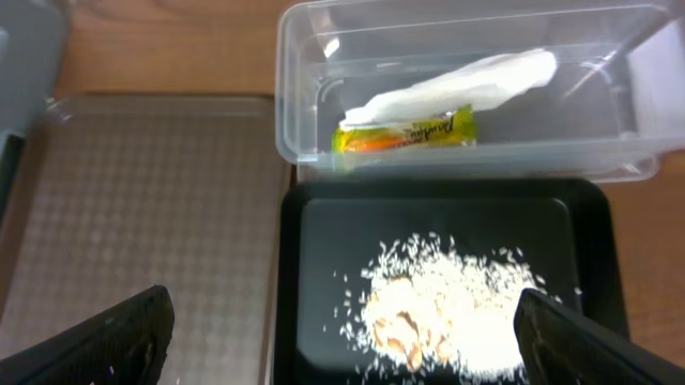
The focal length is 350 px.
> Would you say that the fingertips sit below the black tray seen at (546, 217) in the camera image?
yes
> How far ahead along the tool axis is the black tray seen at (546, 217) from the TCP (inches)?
about 8.1 in
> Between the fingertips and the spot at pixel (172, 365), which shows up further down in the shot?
the spot at pixel (172, 365)
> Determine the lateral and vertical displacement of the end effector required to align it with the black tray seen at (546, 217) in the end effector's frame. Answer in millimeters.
right by 187 mm and down by 81 mm
